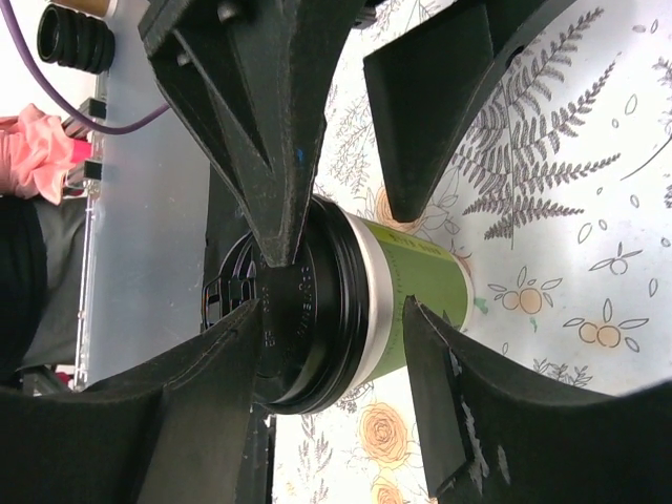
> Can you tell how far the surface at (160,436) is from the camera?
about 6.5 cm
> If you stretched a string from the surface at (415,135) straight to the surface at (434,274), how long would it be?
about 6.3 cm
> I'm trying to figure out if the surface at (638,192) or the surface at (19,326) is closer to the camera. Which?
the surface at (638,192)
> Checking: how far is the surface at (160,436) from the surface at (64,341)?
about 101.9 cm
